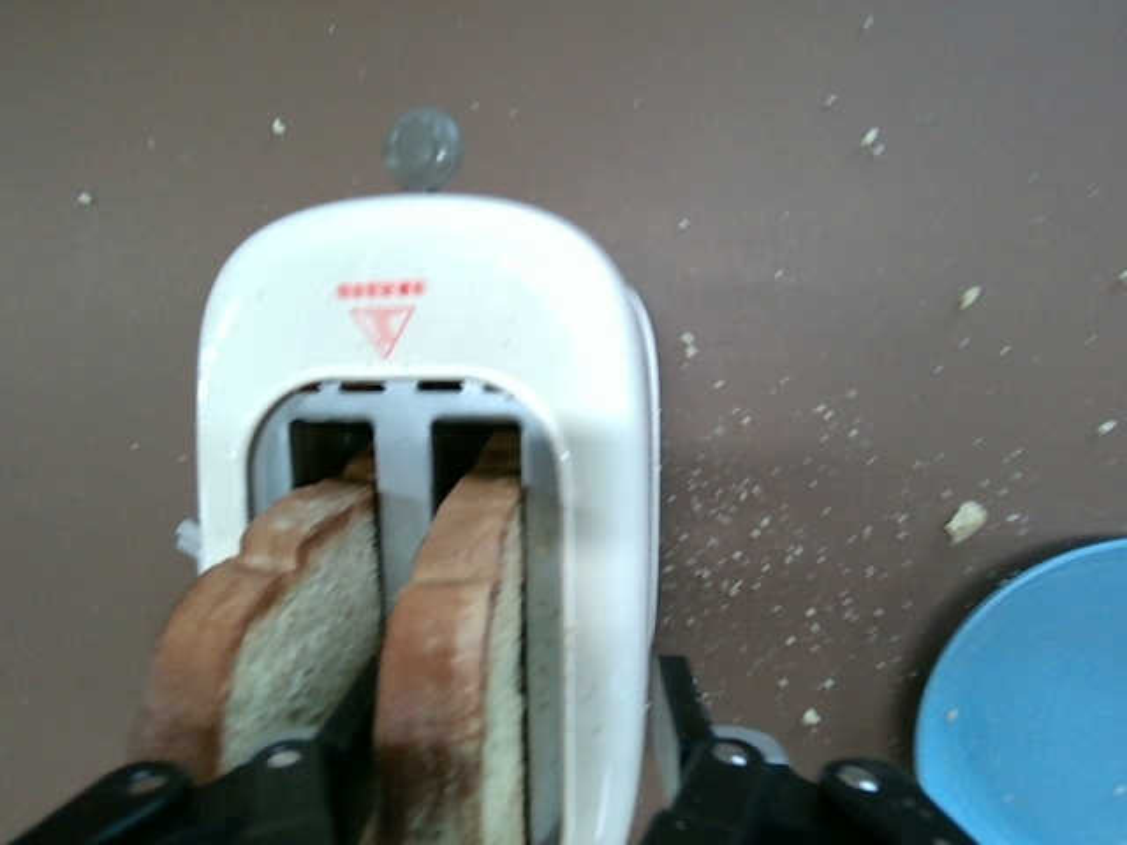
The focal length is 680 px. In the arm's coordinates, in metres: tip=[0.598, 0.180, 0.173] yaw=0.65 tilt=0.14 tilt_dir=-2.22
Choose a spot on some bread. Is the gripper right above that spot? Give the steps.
Bread: pixel (448, 699)
Going straight down, the gripper lands at: (526, 687)
Offset right in the image: about -0.005 m
Offset up in the image: about 0.021 m
Image right, in the arm's axes = (cos(yaw), sin(yaw)) = (cos(0.65), sin(0.65)) = (0.796, 0.605)
Image up, in the arm's axes = (-sin(yaw), cos(yaw)) = (-0.605, 0.796)
Move = offset right * image right + offset up * image up = -0.005 * (0.796, 0.605) + 0.021 * (-0.605, 0.796) = (-0.017, 0.014) m
New position = tip + move = (0.598, 0.180) + (-0.017, 0.014) = (0.581, 0.194) m
Length of the move = sqrt((-0.017)^2 + 0.014^2) = 0.022 m
Lined up (within 0.02 m)? 0.022 >= 0.02, so no
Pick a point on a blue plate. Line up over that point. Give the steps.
Blue plate: pixel (1023, 712)
Going straight down, the gripper lands at: (526, 687)
Offset right in the image: about 0.203 m
Offset up in the image: about -0.097 m
Image right, in the arm's axes = (cos(yaw), sin(yaw)) = (cos(0.65), sin(0.65)) = (0.796, 0.605)
Image up, in the arm's axes = (-sin(yaw), cos(yaw)) = (-0.605, 0.796)
Move = offset right * image right + offset up * image up = 0.203 * (0.796, 0.605) + (-0.097) * (-0.605, 0.796) = (0.220, 0.046) m
New position = tip + move = (0.598, 0.180) + (0.220, 0.046) = (0.818, 0.226) m
Length of the move = sqrt(0.220^2 + 0.046^2) = 0.225 m
Lined up to begin with (within 0.02 m)? 0.225 >= 0.02, so no
